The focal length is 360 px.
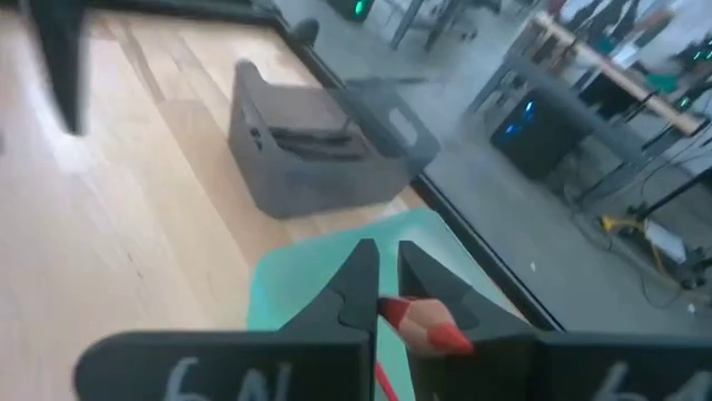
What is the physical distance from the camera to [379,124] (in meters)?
0.45

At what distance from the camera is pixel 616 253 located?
2.56 meters

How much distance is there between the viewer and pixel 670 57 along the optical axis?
2.87m

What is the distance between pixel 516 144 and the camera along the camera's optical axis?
9.348ft

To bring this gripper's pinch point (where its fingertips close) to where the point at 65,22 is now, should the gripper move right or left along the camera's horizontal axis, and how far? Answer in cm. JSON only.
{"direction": "left", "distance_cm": 12.0}

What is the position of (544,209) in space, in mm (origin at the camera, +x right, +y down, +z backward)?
(1343, 89, -2544)

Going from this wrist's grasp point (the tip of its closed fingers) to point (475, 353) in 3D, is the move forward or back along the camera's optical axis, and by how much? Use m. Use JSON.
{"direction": "back", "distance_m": 0.055}

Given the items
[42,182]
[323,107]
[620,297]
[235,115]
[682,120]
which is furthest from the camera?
[682,120]

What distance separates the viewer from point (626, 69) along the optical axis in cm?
280.7

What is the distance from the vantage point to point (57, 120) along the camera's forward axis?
1.010 ft

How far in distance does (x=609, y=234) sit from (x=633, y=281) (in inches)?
16.59

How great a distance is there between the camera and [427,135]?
1.336ft

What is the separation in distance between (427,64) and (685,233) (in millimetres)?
2765

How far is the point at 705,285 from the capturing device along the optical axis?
274.0 cm

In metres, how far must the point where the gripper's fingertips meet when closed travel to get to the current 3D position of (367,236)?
0.19

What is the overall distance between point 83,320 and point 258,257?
0.12 meters

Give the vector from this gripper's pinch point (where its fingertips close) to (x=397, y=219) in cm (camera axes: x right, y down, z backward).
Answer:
(2.8, 0.2, -21.4)

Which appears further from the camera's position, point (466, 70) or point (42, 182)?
point (466, 70)

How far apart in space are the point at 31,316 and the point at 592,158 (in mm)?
3989

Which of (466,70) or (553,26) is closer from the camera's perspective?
(553,26)

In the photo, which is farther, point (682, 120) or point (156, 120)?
point (682, 120)

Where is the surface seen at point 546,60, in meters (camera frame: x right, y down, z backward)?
(1.578, -1.120, -2.944)

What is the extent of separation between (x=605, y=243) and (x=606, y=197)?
2.355 feet

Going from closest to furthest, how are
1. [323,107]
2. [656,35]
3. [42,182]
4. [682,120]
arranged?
[42,182] < [323,107] < [682,120] < [656,35]

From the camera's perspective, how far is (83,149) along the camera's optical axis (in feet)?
0.99

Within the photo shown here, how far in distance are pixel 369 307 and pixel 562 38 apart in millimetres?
3403

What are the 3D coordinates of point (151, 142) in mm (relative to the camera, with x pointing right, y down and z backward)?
(-190, -52, -338)
